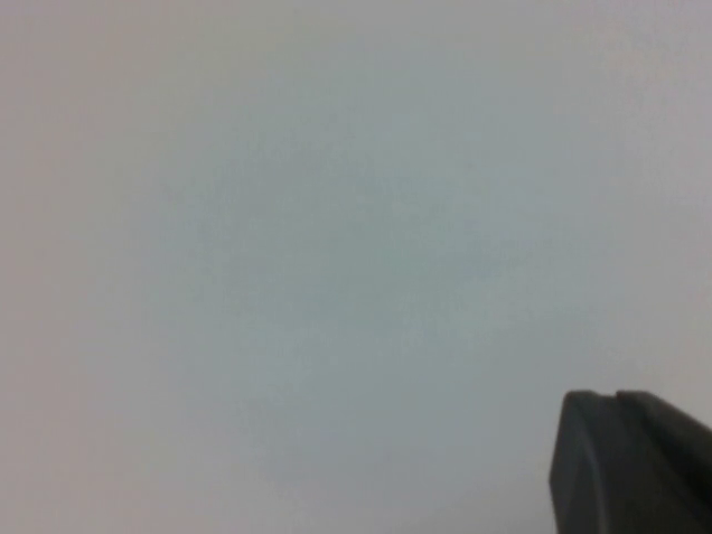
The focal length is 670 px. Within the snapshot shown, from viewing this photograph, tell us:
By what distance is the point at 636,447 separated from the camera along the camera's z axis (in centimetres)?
8.9

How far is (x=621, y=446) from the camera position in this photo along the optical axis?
8.9 centimetres

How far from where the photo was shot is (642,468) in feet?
0.275

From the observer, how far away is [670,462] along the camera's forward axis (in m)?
0.089
